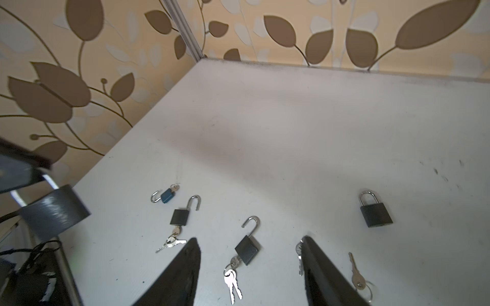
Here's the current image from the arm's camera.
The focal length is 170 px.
**Question:** If the key near column 358, row 279 is struck on the side facing toward the blue padlock near column 167, row 194, which way does it get knocked from the camera's view, right or left?
**Answer:** right

**Question:** Which direction, right or left as seen by the camera, moves the black padlock near column 247, row 250 horizontally farther from the blue padlock near column 167, row 194?
**Answer:** right

**Question:** Suppose the black padlock near column 247, row 250 is pushed on its right side, camera view. Does it slide toward the key near column 358, row 279?
**Answer:** no

**Question:** If they were matching objects, which would take up more pixels in this wrist-camera shot, the key near column 358, row 279 or the blue padlock near column 167, row 194?
**Answer:** the key

